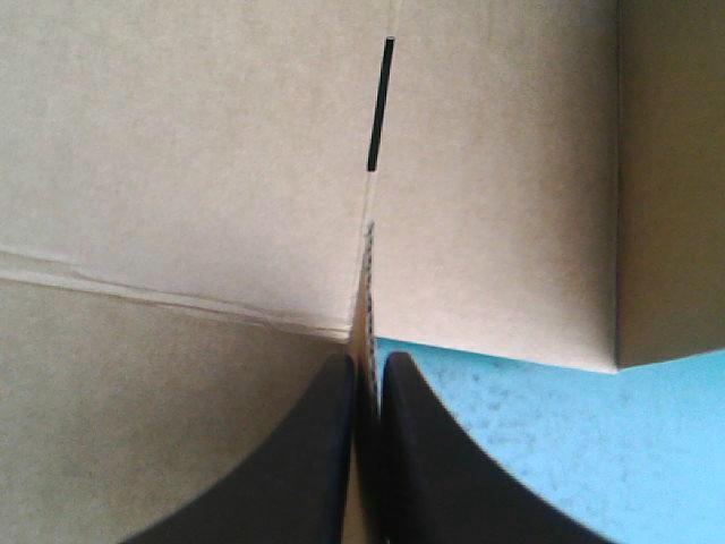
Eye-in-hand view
- the slit observed depth: 23.5 cm
- Distance (the surface at (477, 204), the surface at (79, 108)): 15.7 cm
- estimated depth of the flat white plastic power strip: flat white plastic power strip not visible
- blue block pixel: no blue block visible
